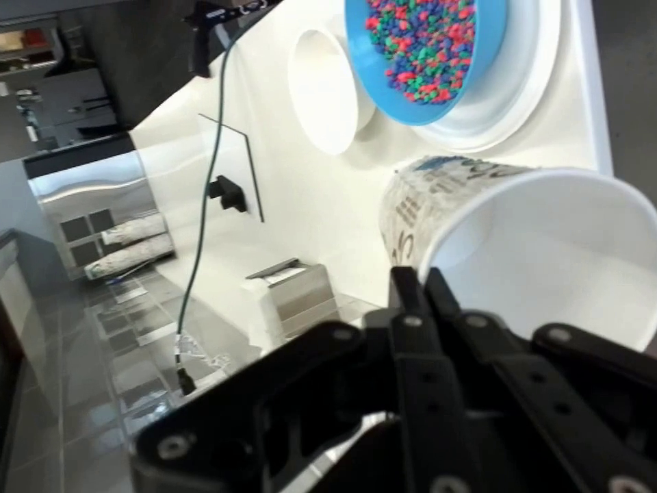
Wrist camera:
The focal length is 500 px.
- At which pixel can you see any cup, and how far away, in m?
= (x=558, y=260), 0.20 meters
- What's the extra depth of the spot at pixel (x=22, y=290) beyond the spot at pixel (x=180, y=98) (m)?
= 0.73
